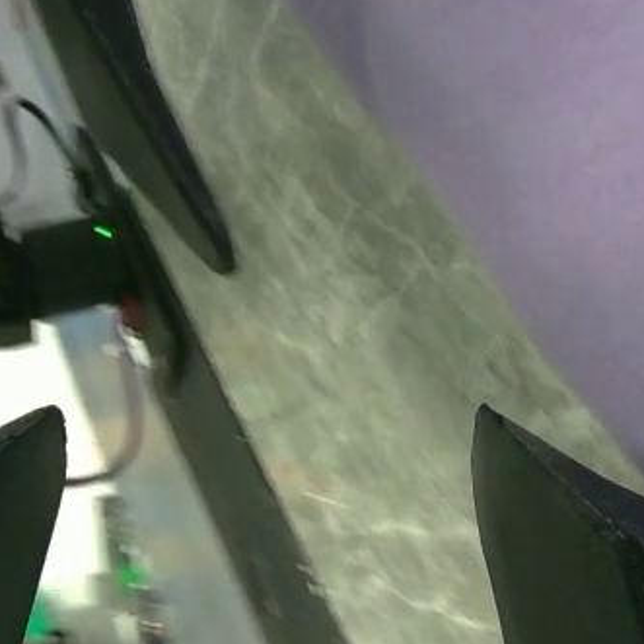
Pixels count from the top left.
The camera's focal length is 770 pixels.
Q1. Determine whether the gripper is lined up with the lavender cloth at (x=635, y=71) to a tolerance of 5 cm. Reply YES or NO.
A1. NO.

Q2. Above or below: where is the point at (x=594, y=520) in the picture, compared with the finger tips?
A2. Below.

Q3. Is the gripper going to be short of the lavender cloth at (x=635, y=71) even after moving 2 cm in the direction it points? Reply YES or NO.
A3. YES.

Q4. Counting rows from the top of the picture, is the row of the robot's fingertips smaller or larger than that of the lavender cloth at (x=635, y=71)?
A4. Larger.

